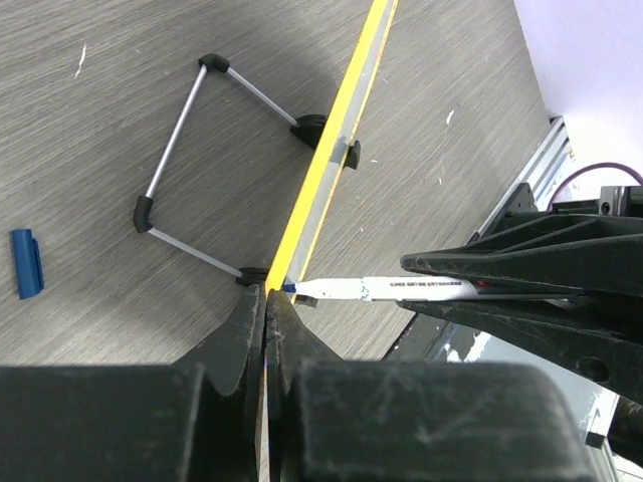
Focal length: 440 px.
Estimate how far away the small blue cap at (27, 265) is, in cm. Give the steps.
Real size ≈ 4.1 cm
Edges: (22, 229), (32, 296)
Size in the image = sqrt((32 - 22)^2 + (296 - 229)^2) = 68 px
Distance = focal length * real size / size in the image = 440 * 4.1 / 68 = 26.5 cm
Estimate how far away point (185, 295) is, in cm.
33.0
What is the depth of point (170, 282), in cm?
32.2
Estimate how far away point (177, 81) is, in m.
0.33
